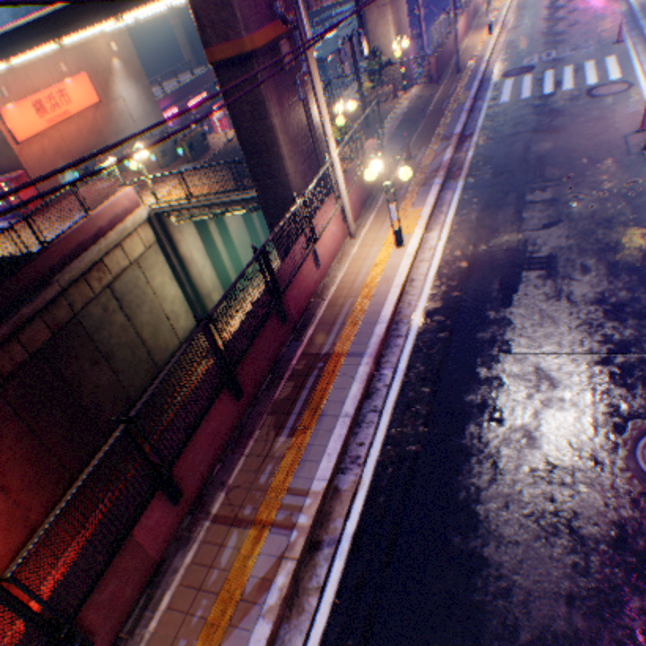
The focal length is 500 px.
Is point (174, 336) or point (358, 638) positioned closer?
point (358, 638)

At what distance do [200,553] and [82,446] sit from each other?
43.9 ft

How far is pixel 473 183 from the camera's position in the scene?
624 inches

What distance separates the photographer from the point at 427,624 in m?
5.71

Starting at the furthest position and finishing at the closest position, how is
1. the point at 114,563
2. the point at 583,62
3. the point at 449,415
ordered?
the point at 583,62 → the point at 449,415 → the point at 114,563

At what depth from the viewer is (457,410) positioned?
8.47 meters

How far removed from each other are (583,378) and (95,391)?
1697cm

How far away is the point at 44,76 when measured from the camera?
2748 centimetres

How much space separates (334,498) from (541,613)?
3154 millimetres

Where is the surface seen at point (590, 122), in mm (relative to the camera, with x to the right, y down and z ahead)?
(8408, -6191, 17235)

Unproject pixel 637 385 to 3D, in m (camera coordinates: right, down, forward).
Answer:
(4.87, 1.02, 7.97)

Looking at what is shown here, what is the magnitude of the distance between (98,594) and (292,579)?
253 centimetres

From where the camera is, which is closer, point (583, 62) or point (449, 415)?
point (449, 415)

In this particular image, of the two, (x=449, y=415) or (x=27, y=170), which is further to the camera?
(x=27, y=170)

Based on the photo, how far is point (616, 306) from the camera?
961 cm

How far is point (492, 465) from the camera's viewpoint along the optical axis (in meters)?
7.38

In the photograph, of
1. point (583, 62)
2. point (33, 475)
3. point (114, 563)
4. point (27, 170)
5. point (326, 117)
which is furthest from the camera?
point (27, 170)

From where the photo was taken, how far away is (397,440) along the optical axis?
8251 millimetres

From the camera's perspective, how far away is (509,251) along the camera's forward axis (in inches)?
479

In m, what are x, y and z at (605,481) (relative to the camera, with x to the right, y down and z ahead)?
(3.80, 2.17, 6.73)

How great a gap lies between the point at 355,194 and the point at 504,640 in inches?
485

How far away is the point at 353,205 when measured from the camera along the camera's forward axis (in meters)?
15.1

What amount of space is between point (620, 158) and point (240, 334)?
457 inches
